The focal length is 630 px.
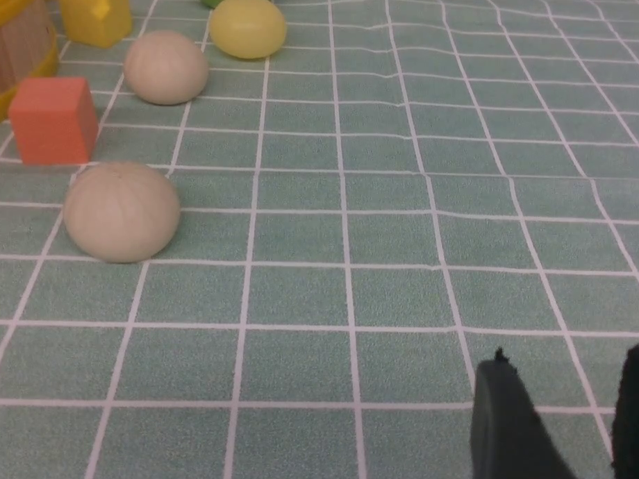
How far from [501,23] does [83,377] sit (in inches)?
17.14

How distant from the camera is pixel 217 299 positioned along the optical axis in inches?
11.05

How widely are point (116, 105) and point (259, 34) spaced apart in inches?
4.31

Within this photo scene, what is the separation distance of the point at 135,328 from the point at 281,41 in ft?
0.860

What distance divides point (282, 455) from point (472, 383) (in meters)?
0.082

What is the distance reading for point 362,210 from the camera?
1.093 feet

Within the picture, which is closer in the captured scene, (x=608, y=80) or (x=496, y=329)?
(x=496, y=329)

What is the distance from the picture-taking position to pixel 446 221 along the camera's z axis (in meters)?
0.330

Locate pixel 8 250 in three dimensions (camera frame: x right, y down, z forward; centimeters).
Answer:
(-14.6, 0.5, 29.7)

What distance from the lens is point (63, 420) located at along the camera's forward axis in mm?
232

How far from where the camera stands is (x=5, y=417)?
0.232 m

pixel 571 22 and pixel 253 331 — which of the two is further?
pixel 571 22

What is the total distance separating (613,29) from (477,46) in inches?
5.09

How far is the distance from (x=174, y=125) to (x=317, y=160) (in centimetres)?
9.2

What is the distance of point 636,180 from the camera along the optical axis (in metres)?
0.366

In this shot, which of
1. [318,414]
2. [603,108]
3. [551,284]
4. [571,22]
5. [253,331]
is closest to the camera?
[318,414]

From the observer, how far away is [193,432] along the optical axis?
231 mm

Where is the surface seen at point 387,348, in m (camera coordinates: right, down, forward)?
(0.029, 0.046, 0.264)

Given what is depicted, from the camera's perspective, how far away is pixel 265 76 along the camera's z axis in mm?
438

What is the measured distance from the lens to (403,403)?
244mm

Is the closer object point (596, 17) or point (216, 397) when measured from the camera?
point (216, 397)

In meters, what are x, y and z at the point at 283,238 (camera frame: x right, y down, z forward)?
(-0.018, -0.001, 0.314)

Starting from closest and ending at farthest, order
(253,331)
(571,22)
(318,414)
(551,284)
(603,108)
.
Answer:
1. (318,414)
2. (253,331)
3. (551,284)
4. (603,108)
5. (571,22)
